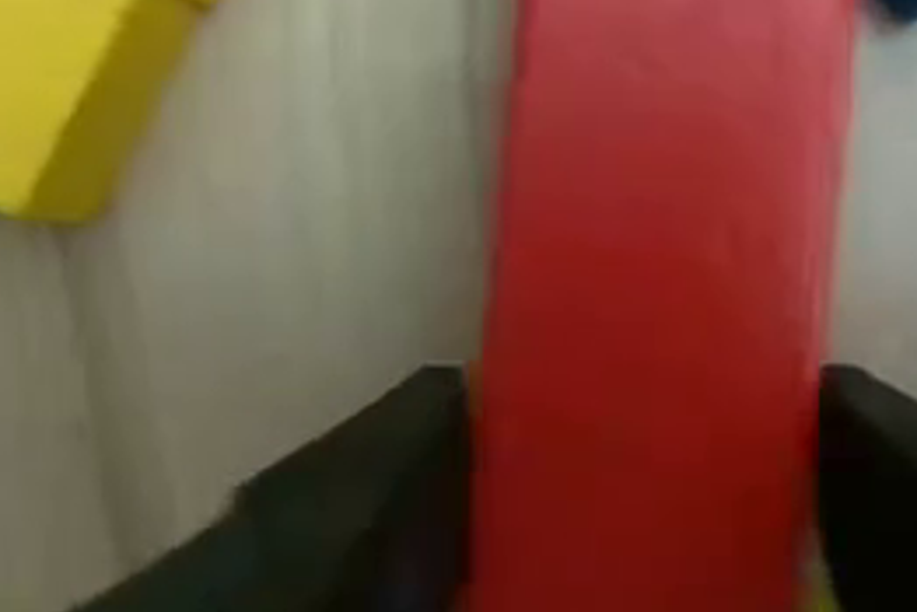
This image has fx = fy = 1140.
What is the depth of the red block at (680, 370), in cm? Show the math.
Physical size ≈ 2.6 cm
Opposite edges: (483, 350), (818, 384)
Apparent size = sqrt((818 - 483)^2 + (384 - 350)^2) = 337 px
Depth = focal length * physical size / apparent size = 1140 * 2.6 / 337 = 8.8 cm
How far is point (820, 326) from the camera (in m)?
0.088
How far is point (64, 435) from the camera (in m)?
0.113
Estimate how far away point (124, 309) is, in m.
0.112
